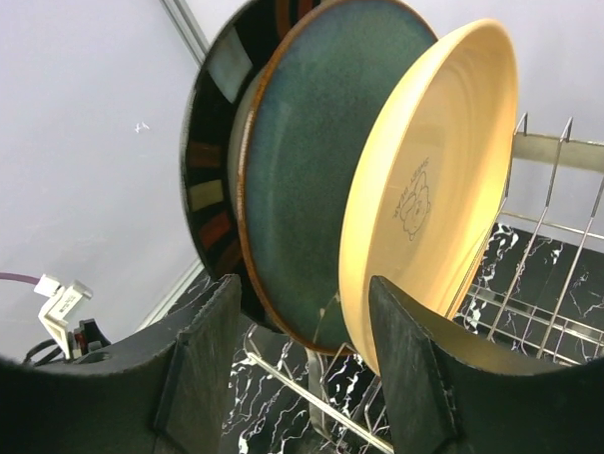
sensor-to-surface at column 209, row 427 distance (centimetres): 10.3
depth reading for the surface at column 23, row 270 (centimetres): 66.5
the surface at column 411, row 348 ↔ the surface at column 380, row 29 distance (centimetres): 19.3
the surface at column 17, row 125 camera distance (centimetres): 59.6
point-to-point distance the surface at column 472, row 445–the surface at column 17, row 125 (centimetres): 72.9
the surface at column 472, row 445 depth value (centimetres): 6.2
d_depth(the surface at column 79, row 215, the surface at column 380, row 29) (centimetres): 48.3
